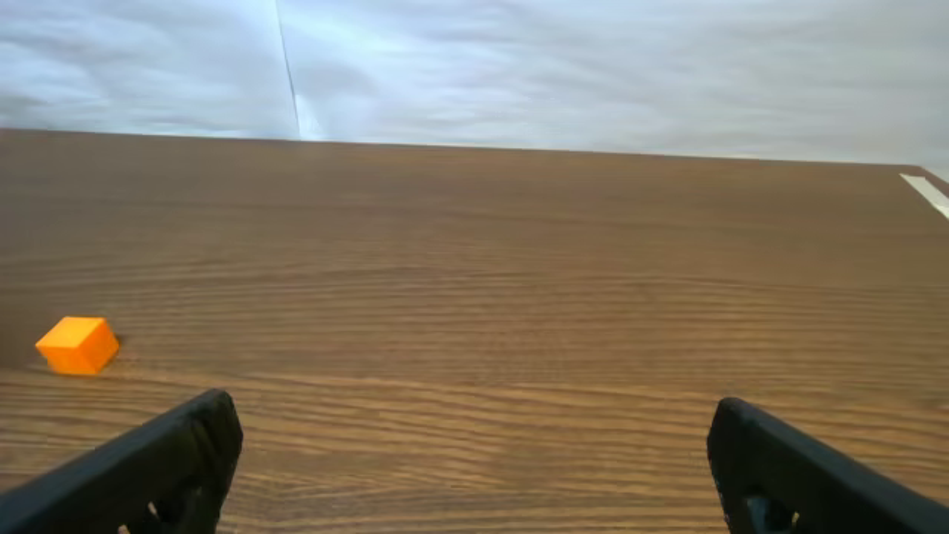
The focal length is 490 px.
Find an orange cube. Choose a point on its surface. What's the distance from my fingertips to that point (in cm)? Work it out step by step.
Where the fingertips would meet: pixel (473, 421), depth: about 9.9 cm
Orange cube: pixel (77, 346), depth: about 30.1 cm
Forward = object depth - fingertip depth = 30.1 - 9.9 = 20.2 cm
Right of the fingertips: about -24.6 cm
Down from the fingertips: about 1.6 cm
Total distance = sqrt(forward^2 + right^2 + down^2) = sqrt(20.2^2 + (-24.6)^2 + 1.6^2) = 31.9 cm
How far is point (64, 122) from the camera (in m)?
0.62
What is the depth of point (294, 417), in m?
0.29
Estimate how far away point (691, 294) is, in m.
0.40
